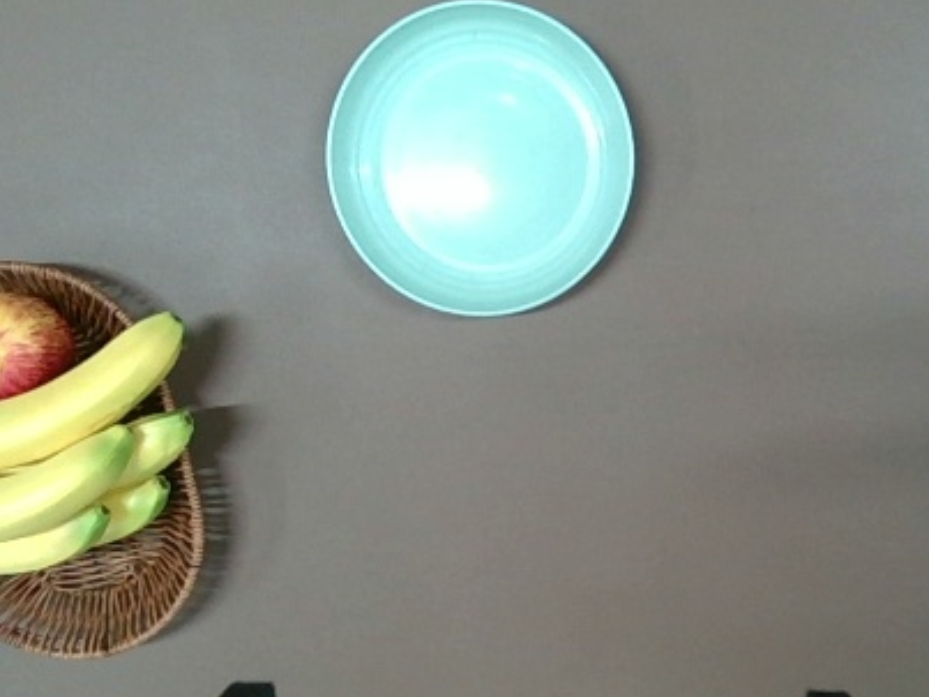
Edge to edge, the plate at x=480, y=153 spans 199 mm.
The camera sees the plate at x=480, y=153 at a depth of 591 mm.
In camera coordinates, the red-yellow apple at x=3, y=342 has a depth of 554 mm.
